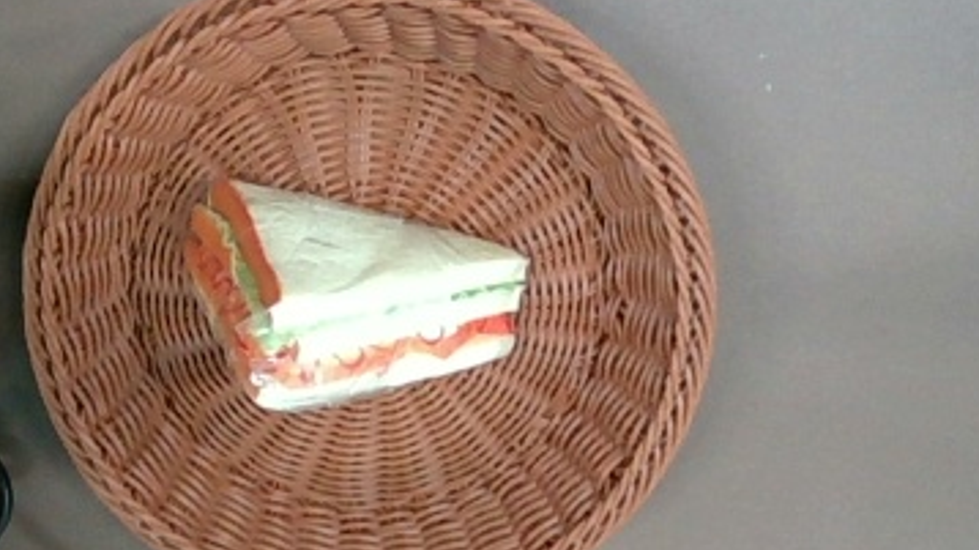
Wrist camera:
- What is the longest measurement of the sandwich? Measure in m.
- 0.143 m
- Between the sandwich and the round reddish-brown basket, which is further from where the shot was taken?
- the round reddish-brown basket
